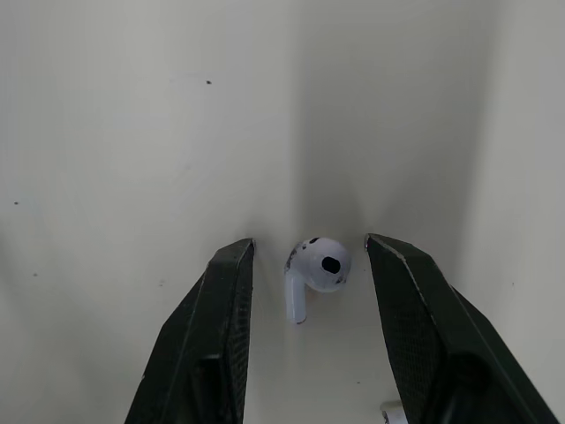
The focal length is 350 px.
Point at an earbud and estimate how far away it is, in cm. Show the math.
Location: (319, 262)
Endpoints: (290, 254), (323, 292)
Apparent span = sqrt((323 - 290)^2 + (292 - 254)^2) = 50 px
True span: about 1.4 cm
Distance = focal length * true span / apparent span = 350 * 1.4 / 50 = 9.8 cm
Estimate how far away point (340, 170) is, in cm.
9.5
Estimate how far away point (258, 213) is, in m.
0.10
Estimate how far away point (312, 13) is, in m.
0.08
